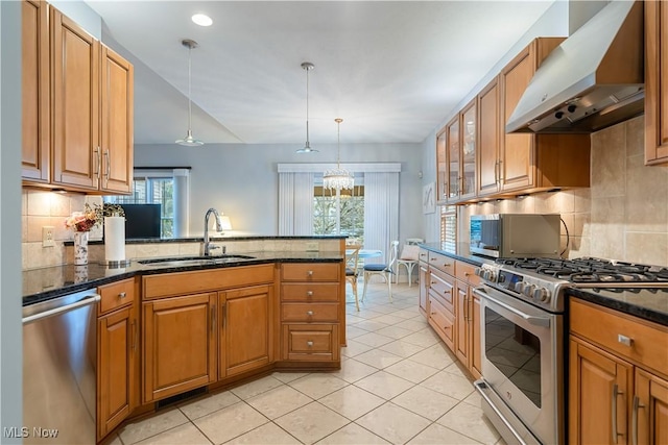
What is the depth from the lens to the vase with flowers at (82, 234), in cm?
206.2
